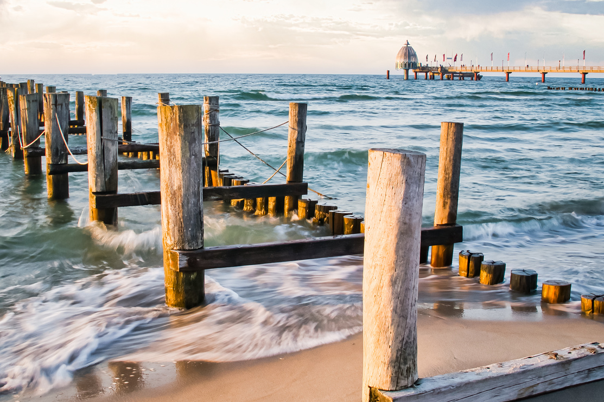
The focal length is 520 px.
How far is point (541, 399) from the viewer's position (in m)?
2.99

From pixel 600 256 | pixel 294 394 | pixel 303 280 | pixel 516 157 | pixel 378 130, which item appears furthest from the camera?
pixel 378 130

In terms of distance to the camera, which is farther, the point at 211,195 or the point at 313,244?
the point at 211,195

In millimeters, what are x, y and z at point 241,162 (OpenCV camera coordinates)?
(-1721, -1080, 14455)

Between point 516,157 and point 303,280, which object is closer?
point 303,280

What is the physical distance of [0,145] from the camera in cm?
1335

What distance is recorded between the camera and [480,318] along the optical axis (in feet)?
15.0

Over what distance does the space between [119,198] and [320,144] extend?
12.2m

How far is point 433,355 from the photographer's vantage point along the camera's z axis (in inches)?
146

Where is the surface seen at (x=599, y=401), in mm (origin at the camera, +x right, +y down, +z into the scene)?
(1591, 1073, 3045)

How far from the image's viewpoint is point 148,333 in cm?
418

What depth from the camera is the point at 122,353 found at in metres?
3.88

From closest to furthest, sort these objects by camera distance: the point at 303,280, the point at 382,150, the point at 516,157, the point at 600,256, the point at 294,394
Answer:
the point at 382,150 → the point at 294,394 → the point at 303,280 → the point at 600,256 → the point at 516,157

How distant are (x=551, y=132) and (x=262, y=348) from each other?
825 inches

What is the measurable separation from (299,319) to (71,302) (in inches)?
90.8

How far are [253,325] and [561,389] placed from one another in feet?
7.30

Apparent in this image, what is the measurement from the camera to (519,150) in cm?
1691

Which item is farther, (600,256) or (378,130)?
(378,130)

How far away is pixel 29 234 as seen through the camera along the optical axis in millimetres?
7203

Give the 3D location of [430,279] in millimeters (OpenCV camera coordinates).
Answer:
(1313, 806, 5605)

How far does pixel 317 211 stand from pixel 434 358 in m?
3.54

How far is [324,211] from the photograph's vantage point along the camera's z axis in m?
6.89

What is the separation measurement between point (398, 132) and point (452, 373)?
19844mm
